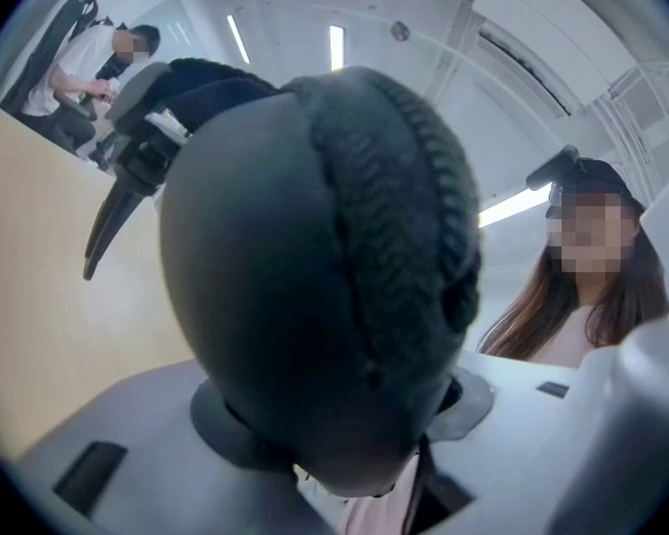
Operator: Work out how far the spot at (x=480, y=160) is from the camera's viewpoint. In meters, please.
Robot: 1.63
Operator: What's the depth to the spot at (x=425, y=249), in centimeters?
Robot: 6
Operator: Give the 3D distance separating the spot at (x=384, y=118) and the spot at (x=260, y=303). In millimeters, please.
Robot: 77
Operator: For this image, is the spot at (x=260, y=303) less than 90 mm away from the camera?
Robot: yes
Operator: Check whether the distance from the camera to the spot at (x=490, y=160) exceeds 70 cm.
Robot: yes
